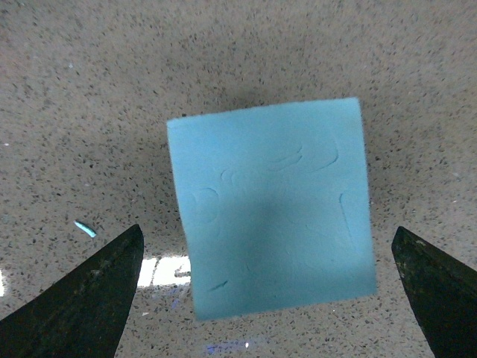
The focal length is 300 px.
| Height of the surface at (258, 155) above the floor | 12.1 cm. |
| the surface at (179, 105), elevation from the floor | 0.0 cm. |
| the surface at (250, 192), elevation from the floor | 12.2 cm. |
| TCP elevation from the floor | 10.7 cm. |
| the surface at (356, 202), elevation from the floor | 12.1 cm. |
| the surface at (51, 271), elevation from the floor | 0.0 cm. |
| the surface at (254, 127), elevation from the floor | 12.0 cm. |
